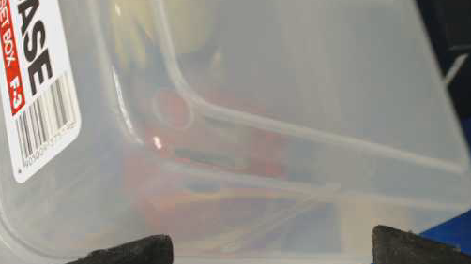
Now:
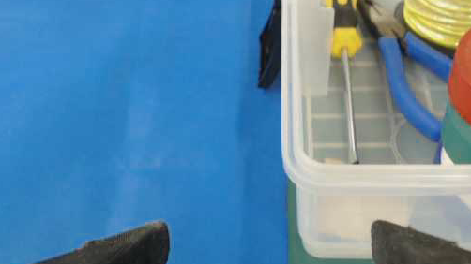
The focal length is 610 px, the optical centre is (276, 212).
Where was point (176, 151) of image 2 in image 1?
out of view
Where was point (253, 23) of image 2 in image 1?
out of view
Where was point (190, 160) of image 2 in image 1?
out of view
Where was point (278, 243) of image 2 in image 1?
out of view
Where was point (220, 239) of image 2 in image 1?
out of view
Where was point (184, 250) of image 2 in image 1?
out of view
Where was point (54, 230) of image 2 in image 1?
out of view
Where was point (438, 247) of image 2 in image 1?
on the gripper
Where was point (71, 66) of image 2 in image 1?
out of view
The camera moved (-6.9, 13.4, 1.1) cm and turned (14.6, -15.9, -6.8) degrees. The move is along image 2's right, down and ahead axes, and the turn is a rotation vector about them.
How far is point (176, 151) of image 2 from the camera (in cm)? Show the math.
Same point in image 1: out of view, so can't triangulate
Estimated depth ≈ 35.6 cm
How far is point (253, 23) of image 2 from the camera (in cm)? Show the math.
Same point in image 1: out of view, so can't triangulate
Estimated depth ≈ 42.5 cm
